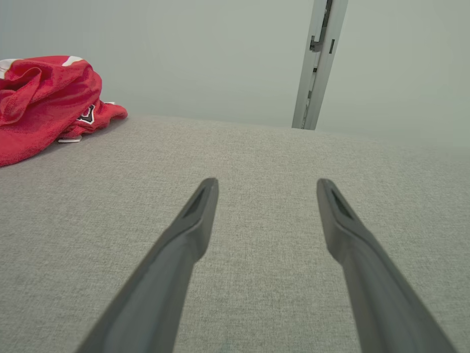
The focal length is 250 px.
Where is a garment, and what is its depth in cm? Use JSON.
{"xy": [23, 106], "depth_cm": 27.9}
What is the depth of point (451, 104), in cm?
74.4
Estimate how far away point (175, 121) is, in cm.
43.2
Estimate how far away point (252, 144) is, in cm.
37.2
